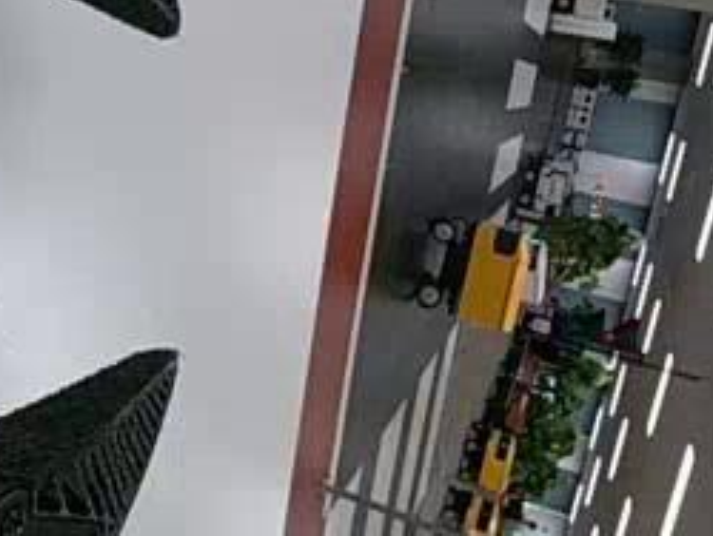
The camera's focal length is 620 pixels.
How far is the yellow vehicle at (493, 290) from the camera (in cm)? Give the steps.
True size ≈ 69.3 cm
Opposite edges: (487, 325), (506, 230)
Apparent size = √((506 - 487)² + (325 - 230)²) = 97 px
Distance from the camera = focal length · true size / apparent size = 620 · 69.3 / 97 = 442.9 cm
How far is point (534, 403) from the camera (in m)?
12.040
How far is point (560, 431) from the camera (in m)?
10.894
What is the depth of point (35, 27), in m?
0.253
